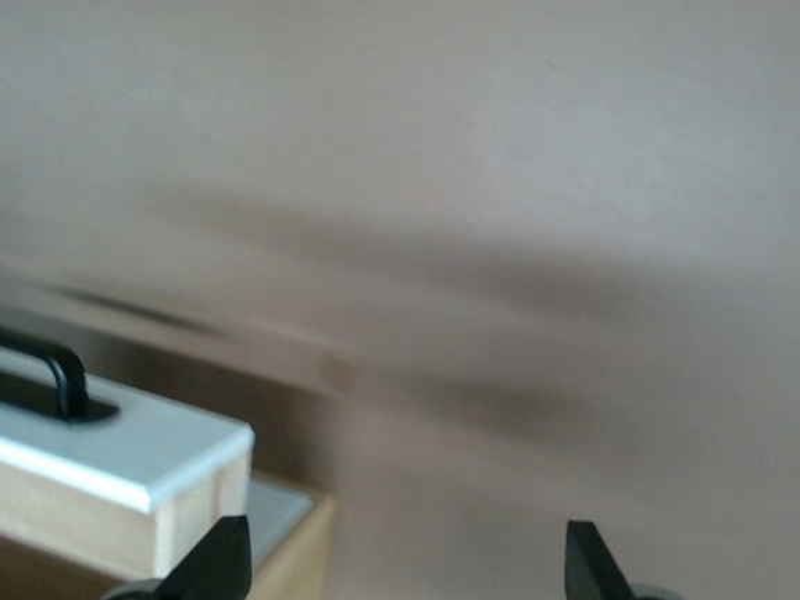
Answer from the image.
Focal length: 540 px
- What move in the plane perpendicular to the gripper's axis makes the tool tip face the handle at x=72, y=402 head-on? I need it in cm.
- 18.3 cm to the left, 1.2 cm up
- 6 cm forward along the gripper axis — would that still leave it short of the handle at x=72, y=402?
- yes
